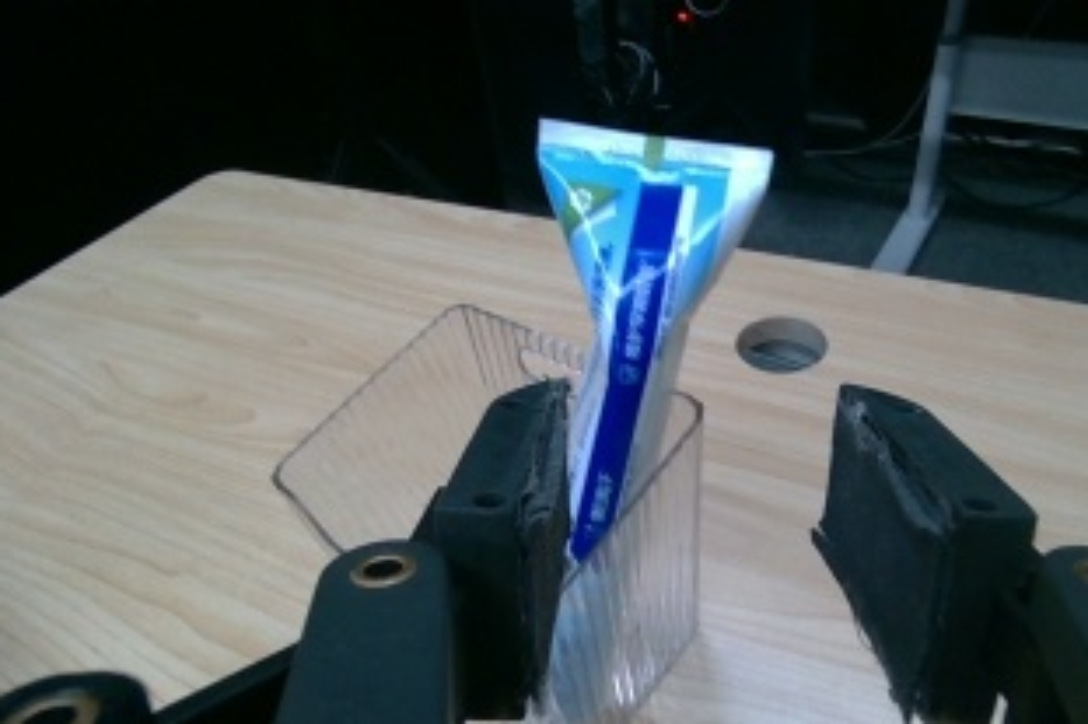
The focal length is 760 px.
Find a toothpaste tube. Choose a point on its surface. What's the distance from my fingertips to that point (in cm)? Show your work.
Where the fingertips would meet: pixel (698, 477), depth: about 11.2 cm
Toothpaste tube: pixel (652, 197), depth: about 18.6 cm
Forward = object depth - fingertip depth = 18.6 - 11.2 = 7.4 cm
Right of the fingertips: about -0.5 cm
Down from the fingertips: about -6.3 cm
Distance = sqrt(forward^2 + right^2 + down^2) = sqrt(7.4^2 + (-0.5)^2 + (-6.3)^2) = 9.7 cm
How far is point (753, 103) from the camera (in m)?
1.742
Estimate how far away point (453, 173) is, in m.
1.668
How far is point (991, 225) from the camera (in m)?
1.630
